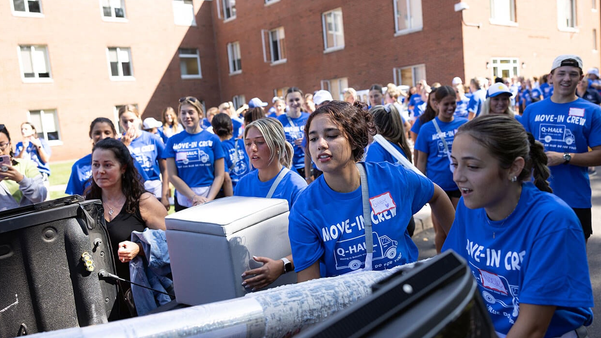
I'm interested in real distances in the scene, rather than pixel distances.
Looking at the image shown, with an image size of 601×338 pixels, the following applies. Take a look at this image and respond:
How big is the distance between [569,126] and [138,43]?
2734cm

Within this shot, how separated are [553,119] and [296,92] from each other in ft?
14.1

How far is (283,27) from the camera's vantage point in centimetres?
2589

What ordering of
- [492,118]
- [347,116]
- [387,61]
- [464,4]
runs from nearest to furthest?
[492,118] → [347,116] → [464,4] → [387,61]

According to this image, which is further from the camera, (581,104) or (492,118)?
(581,104)

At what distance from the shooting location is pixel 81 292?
6.51ft

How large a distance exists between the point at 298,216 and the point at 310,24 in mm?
23382

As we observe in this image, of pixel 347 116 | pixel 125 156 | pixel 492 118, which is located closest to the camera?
pixel 492 118

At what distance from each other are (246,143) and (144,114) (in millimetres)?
26214

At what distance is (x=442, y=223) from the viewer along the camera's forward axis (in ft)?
8.64

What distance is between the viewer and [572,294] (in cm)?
164

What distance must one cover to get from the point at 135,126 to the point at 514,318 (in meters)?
5.90

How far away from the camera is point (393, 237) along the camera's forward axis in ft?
7.46

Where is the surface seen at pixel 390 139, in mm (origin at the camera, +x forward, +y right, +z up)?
(4836, 949, 309)

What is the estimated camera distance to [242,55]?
29085mm

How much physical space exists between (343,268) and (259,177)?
1.53m

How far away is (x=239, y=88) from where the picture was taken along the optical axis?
2990cm

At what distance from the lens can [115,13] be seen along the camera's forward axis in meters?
26.9

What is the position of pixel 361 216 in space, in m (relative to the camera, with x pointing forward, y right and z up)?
(2.23, 0.30, -0.23)

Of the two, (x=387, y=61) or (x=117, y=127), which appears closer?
(x=387, y=61)

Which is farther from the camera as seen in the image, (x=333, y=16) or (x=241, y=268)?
(x=333, y=16)

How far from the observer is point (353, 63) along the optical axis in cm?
2237

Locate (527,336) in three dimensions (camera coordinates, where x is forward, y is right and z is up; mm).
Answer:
(1662, 817, -605)
